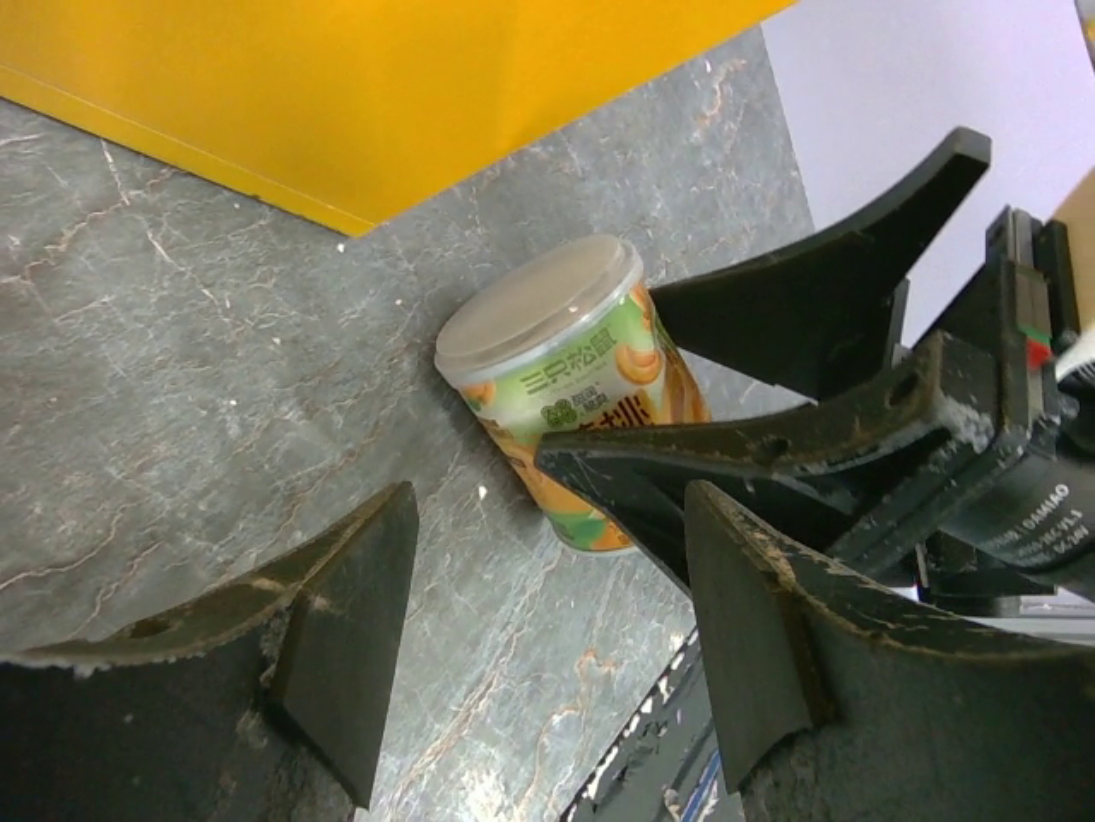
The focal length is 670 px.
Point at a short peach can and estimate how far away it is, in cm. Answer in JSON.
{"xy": [560, 346], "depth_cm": 19.6}
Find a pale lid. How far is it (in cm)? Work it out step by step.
Pixel: (560, 291)
Edge pixels: (437, 367), (631, 249)
Size in pixels = √((631 − 437)² + (367 − 249)²) = 227 px
Real size ≈ 7.3 cm
Distance = focal length × real size / size in pixels = 670 × 7.3 / 227 = 21.5 cm
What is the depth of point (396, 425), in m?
0.218
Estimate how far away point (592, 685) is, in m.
0.275
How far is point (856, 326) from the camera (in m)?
0.223
